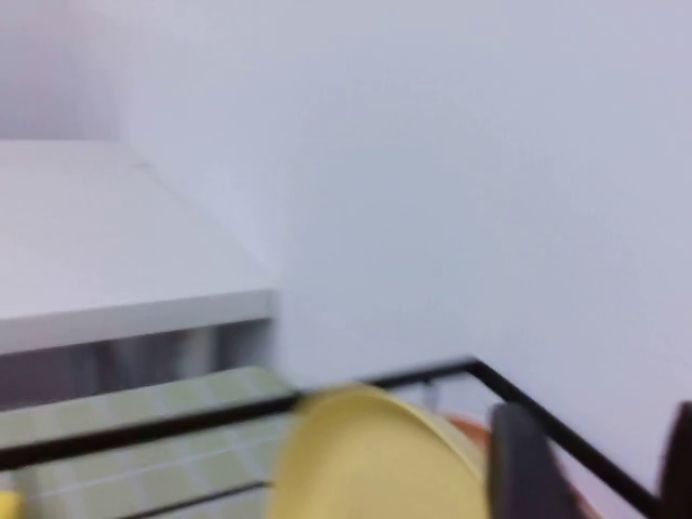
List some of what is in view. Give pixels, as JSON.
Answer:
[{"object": "yellow plate", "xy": [373, 460]}]

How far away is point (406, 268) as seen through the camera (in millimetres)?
432

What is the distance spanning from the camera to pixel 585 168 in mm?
295

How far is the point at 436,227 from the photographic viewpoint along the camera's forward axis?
15.65 inches

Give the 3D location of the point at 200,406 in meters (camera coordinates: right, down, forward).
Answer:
(-0.096, 0.097, 0.460)

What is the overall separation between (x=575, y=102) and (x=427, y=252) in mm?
139

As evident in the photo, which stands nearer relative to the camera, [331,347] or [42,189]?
[331,347]

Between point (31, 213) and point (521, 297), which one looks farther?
point (31, 213)

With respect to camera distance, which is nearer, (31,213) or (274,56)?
(274,56)

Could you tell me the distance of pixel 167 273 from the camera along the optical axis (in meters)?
0.634

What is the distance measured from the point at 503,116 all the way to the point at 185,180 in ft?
1.694

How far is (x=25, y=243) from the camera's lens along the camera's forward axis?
2.117ft

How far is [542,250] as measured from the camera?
1.054ft

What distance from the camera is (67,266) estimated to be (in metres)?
0.615

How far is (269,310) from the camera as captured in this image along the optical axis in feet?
2.096

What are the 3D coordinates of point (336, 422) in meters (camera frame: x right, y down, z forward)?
(0.000, 0.070, 0.296)

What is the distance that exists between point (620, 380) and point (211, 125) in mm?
511

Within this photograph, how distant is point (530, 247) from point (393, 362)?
0.523 ft
